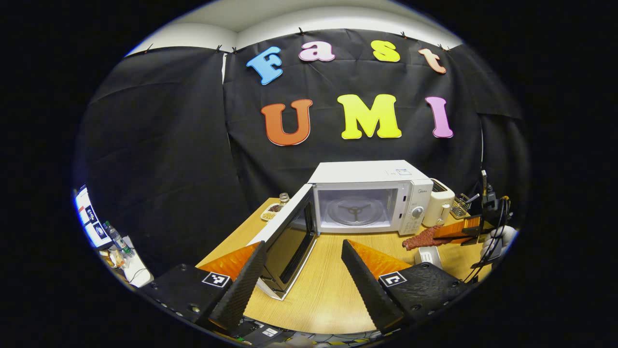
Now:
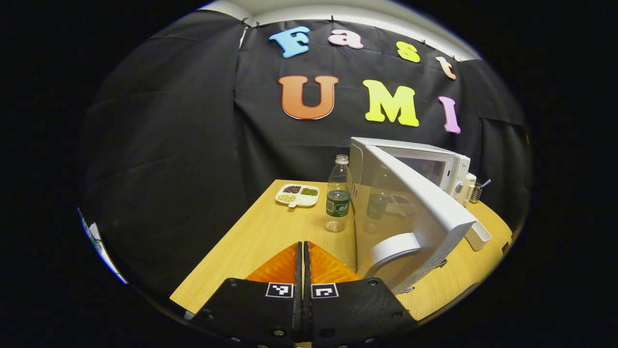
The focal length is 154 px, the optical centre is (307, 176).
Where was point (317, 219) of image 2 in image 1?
hidden
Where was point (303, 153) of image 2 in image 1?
[290, 174]
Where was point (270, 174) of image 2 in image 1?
[267, 193]
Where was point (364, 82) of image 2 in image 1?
[338, 99]
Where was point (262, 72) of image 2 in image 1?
[246, 104]
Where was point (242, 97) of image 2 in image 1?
[234, 130]
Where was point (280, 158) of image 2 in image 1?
[272, 181]
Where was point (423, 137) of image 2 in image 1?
[407, 147]
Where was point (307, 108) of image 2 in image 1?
[287, 134]
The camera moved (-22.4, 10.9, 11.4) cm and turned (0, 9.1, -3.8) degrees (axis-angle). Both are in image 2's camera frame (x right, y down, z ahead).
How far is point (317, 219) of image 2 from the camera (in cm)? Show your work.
In image 1: hidden, so can't triangulate
Depth by eye ~ 43.2 cm
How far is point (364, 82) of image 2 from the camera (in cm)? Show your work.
In image 1: (338, 99)
Lens distortion: too large to triangulate
Depth by eye ~ 65.4 cm
